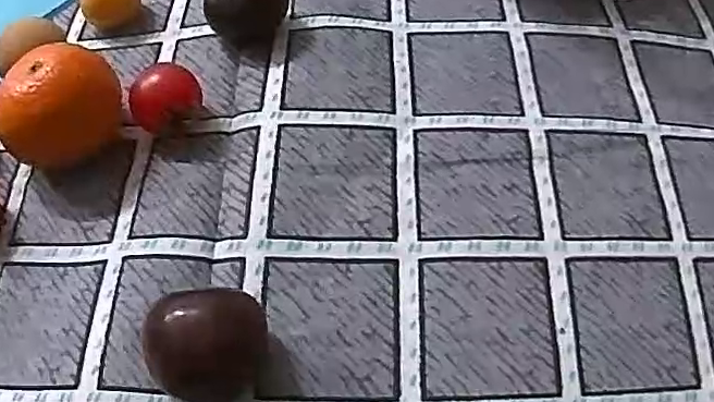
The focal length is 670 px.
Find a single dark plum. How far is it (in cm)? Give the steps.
Location: (204, 344)
Opposite edges: (142, 356), (268, 338)
Span in pixels = √((268 - 142)² + (356 - 338)²) = 127 px
Actual span ≈ 2.9 cm
Distance = focal length × actual span / span in pixels = 670 × 2.9 / 127 = 15.3 cm
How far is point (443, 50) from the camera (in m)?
0.205
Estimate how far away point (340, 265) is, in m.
0.172
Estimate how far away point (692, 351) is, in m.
0.152
